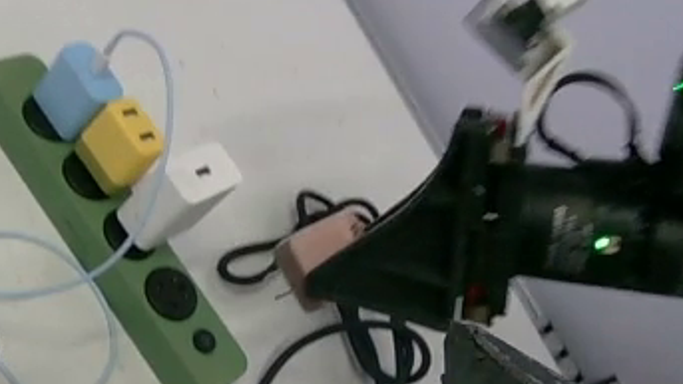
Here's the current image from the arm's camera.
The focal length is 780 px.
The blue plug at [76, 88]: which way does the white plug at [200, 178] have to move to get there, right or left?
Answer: Left
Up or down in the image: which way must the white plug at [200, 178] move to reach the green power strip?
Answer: Down
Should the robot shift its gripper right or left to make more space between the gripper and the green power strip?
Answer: Right
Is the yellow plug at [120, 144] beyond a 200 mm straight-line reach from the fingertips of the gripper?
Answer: Yes
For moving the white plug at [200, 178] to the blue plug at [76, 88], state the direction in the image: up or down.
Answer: Up
